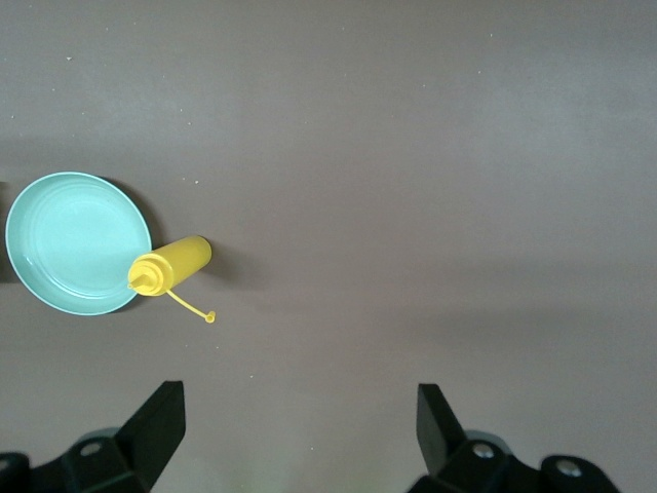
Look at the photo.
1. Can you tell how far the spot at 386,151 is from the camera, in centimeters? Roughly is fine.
53 centimeters
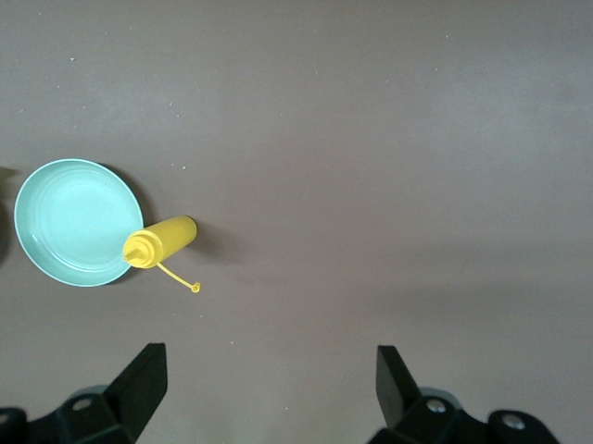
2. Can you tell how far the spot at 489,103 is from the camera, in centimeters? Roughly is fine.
52 centimeters
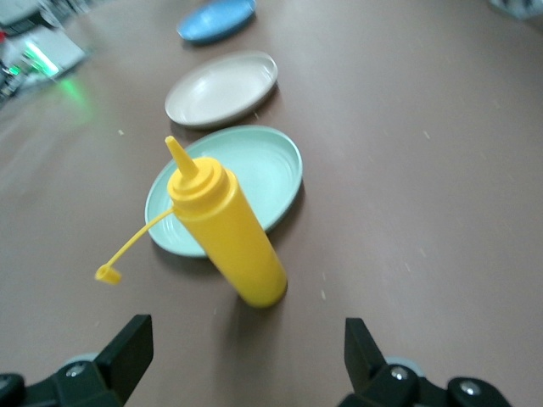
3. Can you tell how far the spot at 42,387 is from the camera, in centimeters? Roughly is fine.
10 centimeters
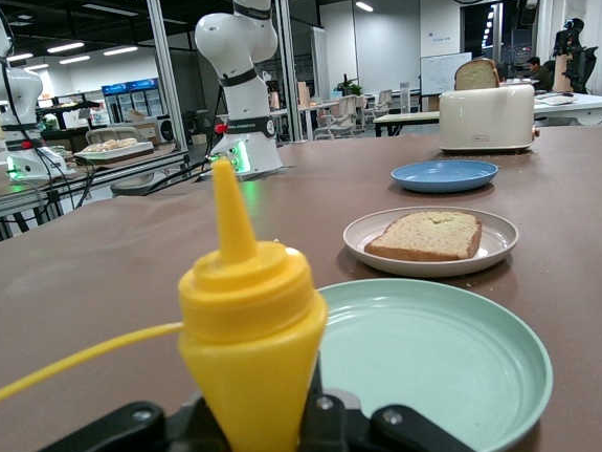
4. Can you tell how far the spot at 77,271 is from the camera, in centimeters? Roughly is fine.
55 centimeters
